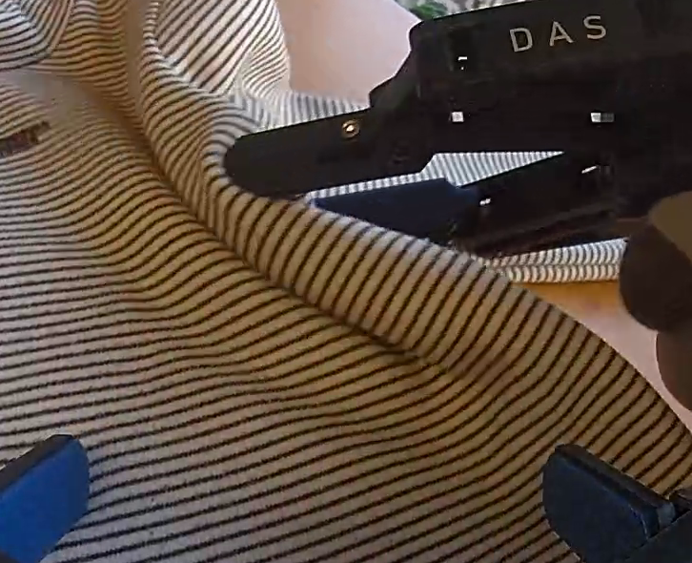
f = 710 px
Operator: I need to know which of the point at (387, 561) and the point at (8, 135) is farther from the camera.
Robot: The point at (8, 135)
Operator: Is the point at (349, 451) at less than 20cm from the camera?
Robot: Yes
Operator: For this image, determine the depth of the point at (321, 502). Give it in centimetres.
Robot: 14.3cm
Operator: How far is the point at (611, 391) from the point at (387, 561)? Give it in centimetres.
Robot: 6.4cm
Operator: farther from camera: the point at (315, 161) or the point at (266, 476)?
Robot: The point at (315, 161)
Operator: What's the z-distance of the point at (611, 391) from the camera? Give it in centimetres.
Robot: 15.5cm
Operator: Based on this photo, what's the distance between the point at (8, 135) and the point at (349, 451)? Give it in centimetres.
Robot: 14.7cm
